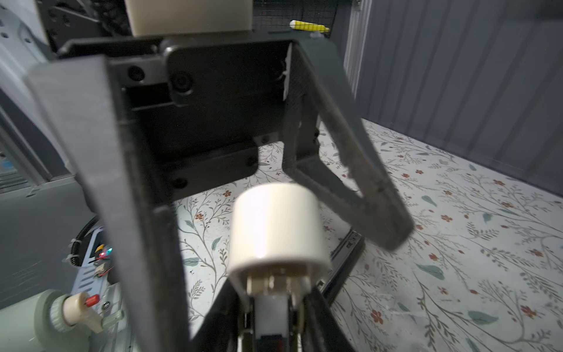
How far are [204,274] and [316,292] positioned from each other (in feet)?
0.894

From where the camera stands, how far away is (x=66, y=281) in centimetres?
29.8

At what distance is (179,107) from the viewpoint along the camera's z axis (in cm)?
9.0

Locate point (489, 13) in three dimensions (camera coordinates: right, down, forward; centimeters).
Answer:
(48.2, -32.4, 43.5)

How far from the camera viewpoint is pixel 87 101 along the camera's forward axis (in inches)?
2.23

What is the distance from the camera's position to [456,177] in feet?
1.468

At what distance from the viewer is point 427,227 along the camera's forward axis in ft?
1.121

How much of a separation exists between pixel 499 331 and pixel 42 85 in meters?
0.413

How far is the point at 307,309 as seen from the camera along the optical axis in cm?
6.6

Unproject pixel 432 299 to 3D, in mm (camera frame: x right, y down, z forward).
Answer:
(208, 155, 254)

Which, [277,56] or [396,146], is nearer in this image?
[277,56]

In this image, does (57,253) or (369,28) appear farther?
(369,28)

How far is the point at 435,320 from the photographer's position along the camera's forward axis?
236 mm

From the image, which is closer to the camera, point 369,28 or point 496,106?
point 496,106

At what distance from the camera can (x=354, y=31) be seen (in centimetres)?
71.2

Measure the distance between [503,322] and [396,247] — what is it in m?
0.300

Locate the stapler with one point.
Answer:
[274,225]

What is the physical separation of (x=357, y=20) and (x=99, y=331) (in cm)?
95.7
